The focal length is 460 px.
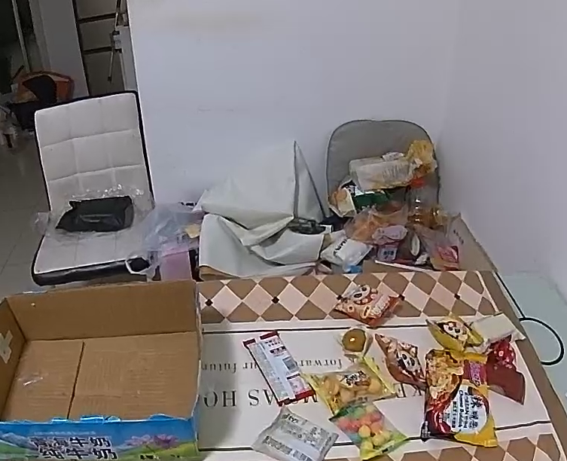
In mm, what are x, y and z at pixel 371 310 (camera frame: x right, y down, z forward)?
(149, 130, 762)

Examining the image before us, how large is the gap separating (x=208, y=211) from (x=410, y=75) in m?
0.776

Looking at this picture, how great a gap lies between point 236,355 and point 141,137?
1122 millimetres

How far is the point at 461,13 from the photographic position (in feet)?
4.094

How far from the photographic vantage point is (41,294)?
25.64 inches

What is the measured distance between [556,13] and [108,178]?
1.504 metres

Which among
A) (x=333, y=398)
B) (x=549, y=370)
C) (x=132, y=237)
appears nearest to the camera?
(x=333, y=398)

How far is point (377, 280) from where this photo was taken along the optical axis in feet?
2.844

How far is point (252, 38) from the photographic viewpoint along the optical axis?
131.2 cm

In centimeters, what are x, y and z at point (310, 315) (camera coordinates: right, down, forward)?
(4.7, 14.3, 78.1)

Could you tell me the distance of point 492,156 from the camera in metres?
1.191

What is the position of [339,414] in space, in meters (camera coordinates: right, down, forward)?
(0.081, 0.247, 0.594)

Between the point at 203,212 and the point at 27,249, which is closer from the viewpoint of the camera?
the point at 203,212

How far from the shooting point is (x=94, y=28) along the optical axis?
11.566 feet

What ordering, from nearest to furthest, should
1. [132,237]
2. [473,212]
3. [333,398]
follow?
[333,398] < [473,212] < [132,237]

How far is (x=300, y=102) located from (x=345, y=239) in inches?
18.02

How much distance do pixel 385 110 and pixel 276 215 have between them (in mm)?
506

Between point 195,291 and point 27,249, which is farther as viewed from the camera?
point 27,249

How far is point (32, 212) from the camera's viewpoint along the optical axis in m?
2.449

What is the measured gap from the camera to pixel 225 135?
1.469m

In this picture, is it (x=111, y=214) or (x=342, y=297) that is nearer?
(x=342, y=297)

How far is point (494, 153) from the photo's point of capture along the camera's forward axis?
117.9cm

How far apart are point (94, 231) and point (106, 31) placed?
9.334 feet
